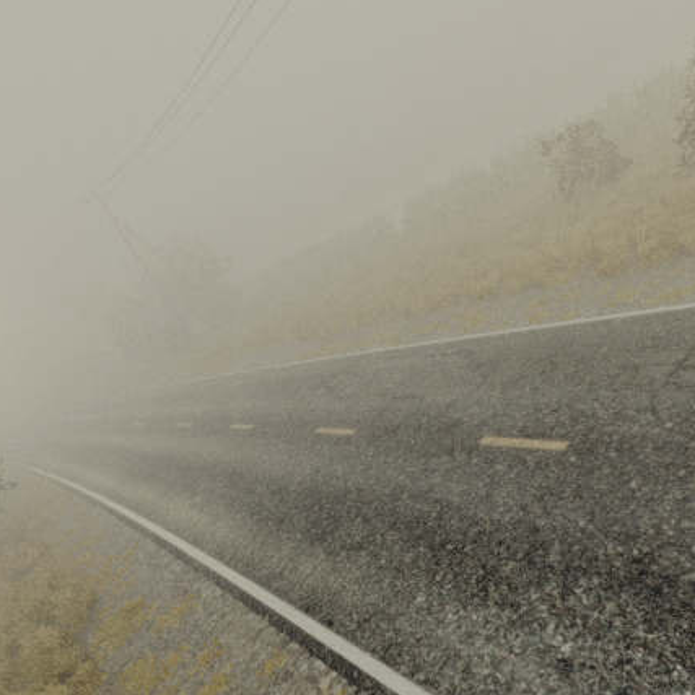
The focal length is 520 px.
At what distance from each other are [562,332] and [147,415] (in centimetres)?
2062

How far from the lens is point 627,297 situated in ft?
32.3

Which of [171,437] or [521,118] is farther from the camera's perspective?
[521,118]

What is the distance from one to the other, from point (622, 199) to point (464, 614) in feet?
40.3

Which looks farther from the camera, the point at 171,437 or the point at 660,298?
the point at 171,437

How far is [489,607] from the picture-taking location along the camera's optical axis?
5261mm

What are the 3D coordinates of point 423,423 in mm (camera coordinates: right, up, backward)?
(1436, -1434, -9471)

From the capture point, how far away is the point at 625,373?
24.4 feet

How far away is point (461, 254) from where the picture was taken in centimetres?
1911

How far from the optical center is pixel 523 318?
38.8 feet

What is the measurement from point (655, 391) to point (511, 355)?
346 cm

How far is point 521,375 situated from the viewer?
9.10 metres

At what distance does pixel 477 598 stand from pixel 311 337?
16806mm

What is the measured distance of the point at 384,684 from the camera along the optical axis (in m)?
5.26

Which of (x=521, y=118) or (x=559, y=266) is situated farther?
(x=521, y=118)

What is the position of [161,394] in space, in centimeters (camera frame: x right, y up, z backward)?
(-970, -260, -2820)

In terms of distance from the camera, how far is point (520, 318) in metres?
11.9

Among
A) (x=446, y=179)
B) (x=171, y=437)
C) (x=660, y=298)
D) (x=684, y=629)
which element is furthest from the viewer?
(x=446, y=179)

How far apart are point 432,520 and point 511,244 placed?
468 inches

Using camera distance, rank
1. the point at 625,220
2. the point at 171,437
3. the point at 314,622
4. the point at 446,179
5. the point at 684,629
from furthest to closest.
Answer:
the point at 446,179, the point at 171,437, the point at 625,220, the point at 314,622, the point at 684,629

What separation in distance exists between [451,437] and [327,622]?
353cm

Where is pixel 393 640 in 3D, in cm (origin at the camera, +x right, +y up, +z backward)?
(53, -337, -566)
